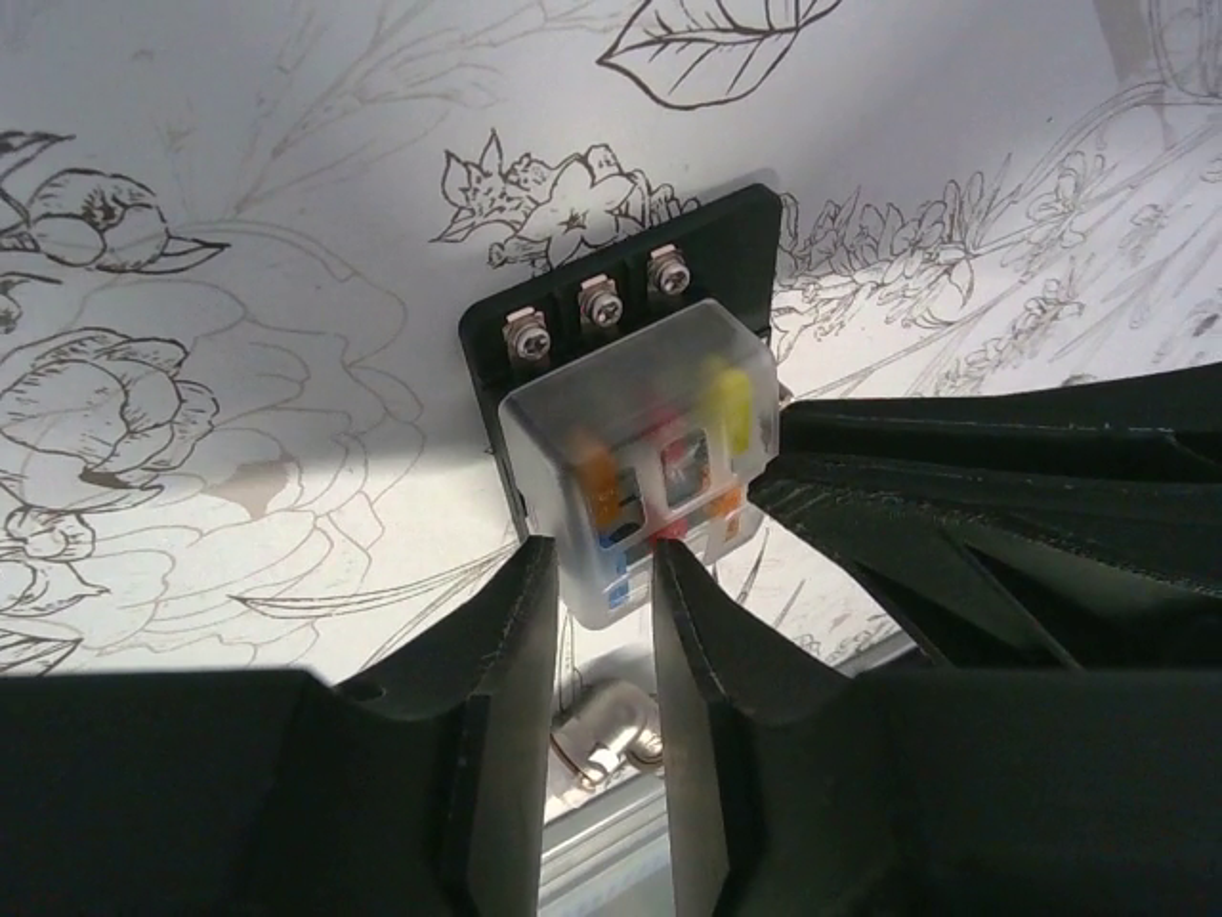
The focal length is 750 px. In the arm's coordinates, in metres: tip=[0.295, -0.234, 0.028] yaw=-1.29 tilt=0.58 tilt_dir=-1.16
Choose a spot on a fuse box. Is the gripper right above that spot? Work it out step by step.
Fuse box: pixel (638, 444)
Going straight down, the gripper lands at: (580, 551)
Error right in the picture ≈ 0.011 m
Error up in the picture ≈ 0.027 m
Picture right, in the arm's axes = (cos(yaw), sin(yaw)) = (cos(-1.29), sin(-1.29)) = (0.277, -0.961)
Picture up, in the arm's axes = (-sin(yaw), cos(yaw)) = (0.961, 0.277)
Move = error right · picture right + error up · picture up = 0.011 · (0.277, -0.961) + 0.027 · (0.961, 0.277) = (0.029, -0.003) m
Target = tip + move = (0.295, -0.234) + (0.029, -0.003) = (0.324, -0.237) m
Distance to move = √(0.029² + (-0.003)²) = 0.029 m
Lined up (within 0.02 m)? 0.029 ≥ 0.02, so no
